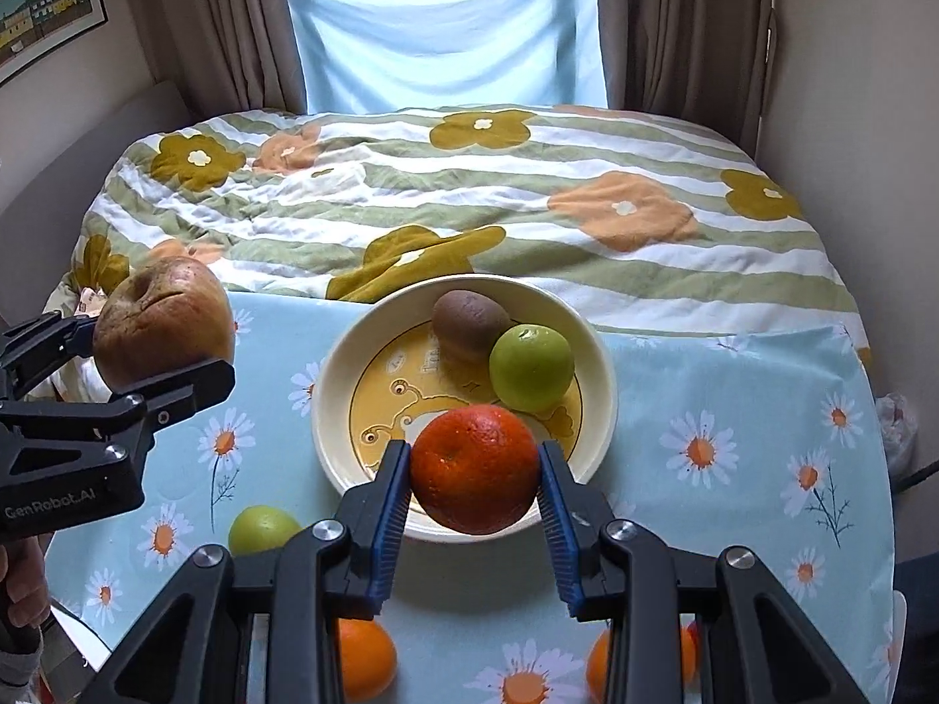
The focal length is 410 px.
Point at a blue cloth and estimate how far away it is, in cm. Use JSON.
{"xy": [470, 614], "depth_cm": 20.0}
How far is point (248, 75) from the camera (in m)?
1.07
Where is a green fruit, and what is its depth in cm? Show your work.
Pixel: (529, 366)
Endpoints: (531, 325), (531, 412)
Apparent size = 412 - 325 = 87 px
Physical size: about 5.4 cm
Distance from the camera = focal length * physical size / apparent size = 410 * 5.4 / 87 = 25.4 cm
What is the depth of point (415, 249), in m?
0.68
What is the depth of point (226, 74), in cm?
102.7
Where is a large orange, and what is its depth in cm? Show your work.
Pixel: (474, 459)
Endpoints: (410, 469), (539, 469)
Apparent size = 539 - 410 = 129 px
Physical size: about 3.4 cm
Distance from the camera = focal length * physical size / apparent size = 410 * 3.4 / 129 = 10.8 cm
